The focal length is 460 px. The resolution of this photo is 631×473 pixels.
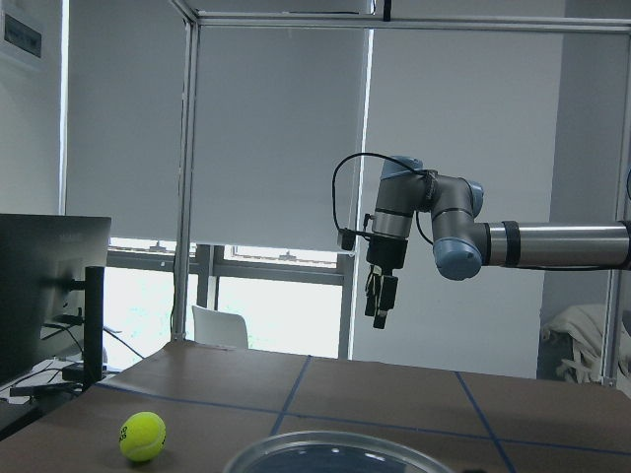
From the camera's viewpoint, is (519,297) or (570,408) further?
(519,297)

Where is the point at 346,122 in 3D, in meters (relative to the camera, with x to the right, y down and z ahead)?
(0.168, -0.626, 2.477)

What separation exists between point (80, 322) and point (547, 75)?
92.99 inches

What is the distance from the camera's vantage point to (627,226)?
29.35 inches

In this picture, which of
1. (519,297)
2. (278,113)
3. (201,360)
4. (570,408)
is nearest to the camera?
(570,408)

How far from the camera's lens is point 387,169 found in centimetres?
81.6

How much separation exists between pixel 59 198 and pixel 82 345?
1.79 m

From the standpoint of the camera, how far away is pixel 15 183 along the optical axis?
2245mm

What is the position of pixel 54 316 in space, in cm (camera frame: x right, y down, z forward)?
(-57.5, 17.3, 100.7)

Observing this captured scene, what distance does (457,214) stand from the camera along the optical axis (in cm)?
77.5

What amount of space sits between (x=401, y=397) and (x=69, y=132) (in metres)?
2.47

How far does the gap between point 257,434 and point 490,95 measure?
213.0 cm

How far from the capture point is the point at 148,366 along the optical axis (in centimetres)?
108.2

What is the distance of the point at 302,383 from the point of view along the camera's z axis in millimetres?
1042

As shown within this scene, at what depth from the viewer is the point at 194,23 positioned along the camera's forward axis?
4.196 ft

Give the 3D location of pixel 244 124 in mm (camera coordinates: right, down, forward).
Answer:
(-396, -629, 2533)

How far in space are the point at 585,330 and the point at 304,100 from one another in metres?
1.90

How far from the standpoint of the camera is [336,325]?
269.8cm

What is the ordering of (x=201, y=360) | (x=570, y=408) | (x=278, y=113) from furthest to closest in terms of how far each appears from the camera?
(x=278, y=113)
(x=201, y=360)
(x=570, y=408)

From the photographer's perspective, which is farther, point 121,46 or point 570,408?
point 121,46

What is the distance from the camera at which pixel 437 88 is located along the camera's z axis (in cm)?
236.3

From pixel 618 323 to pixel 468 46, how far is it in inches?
66.10
